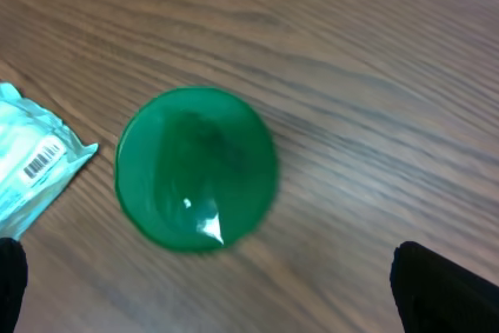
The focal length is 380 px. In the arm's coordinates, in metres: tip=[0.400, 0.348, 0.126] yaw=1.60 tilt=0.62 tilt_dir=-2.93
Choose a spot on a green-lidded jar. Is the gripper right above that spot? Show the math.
Green-lidded jar: pixel (197, 170)
Spot straight below the gripper: (227, 236)
Offset right in the image ≈ -0.011 m
Offset up in the image ≈ 0.024 m
Image right, in the arm's axes = (cos(yaw), sin(yaw)) = (cos(1.60), sin(1.60)) = (-0.029, 1.000)
Image up, in the arm's axes = (-sin(yaw), cos(yaw)) = (-1.000, -0.029)
Move = offset right × image right + offset up × image up = -0.011 × (-0.029, 1.000) + 0.024 × (-1.000, -0.029) = (-0.024, -0.012) m
New position = tip + move = (0.400, 0.348) + (-0.024, -0.012) = (0.376, 0.336) m
Length of the move = √((-0.024)² + (-0.012)²) = 0.027 m
Lined up (within 0.02 m)? 0.027 ≥ 0.02, so no
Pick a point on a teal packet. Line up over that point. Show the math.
Teal packet: pixel (14, 158)
Spot straight below the gripper: (227, 236)
Offset right in the image ≈ -0.134 m
Offset up in the image ≈ 0.034 m
Image right, in the arm's axes = (cos(yaw), sin(yaw)) = (cos(1.60), sin(1.60)) = (-0.029, 1.000)
Image up, in the arm's axes = (-sin(yaw), cos(yaw)) = (-1.000, -0.029)
Move = offset right × image right + offset up × image up = -0.134 × (-0.029, 1.000) + 0.034 × (-1.000, -0.029) = (-0.030, -0.135) m
New position = tip + move = (0.400, 0.348) + (-0.030, -0.135) = (0.370, 0.213) m
Length of the move = √((-0.030)² + (-0.135)²) = 0.138 m
Already lined up (within 0.02 m)? 0.138 ≥ 0.02, so no
